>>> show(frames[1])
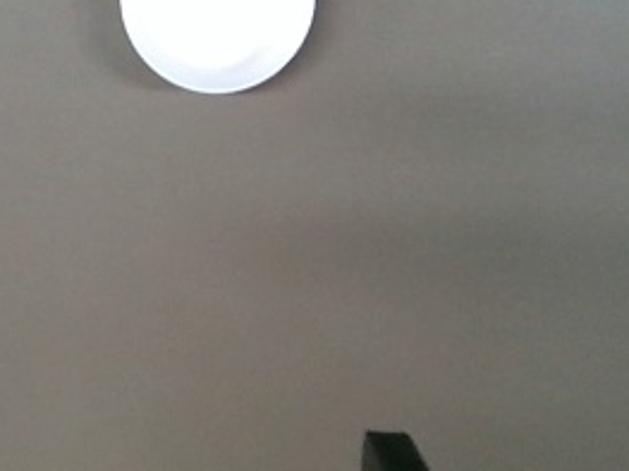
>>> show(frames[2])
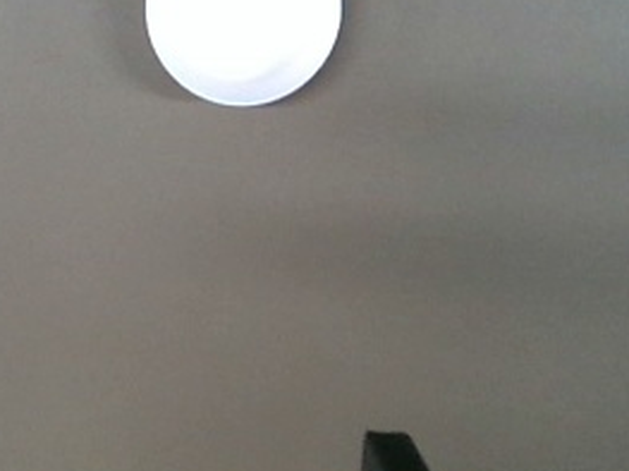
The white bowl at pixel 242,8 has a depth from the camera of 59.8 cm.
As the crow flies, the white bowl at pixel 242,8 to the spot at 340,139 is 11.0 cm.
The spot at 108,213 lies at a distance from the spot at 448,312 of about 24.2 cm.
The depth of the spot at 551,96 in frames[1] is 64.2 cm.
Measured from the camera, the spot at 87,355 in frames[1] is 64.6 cm away.
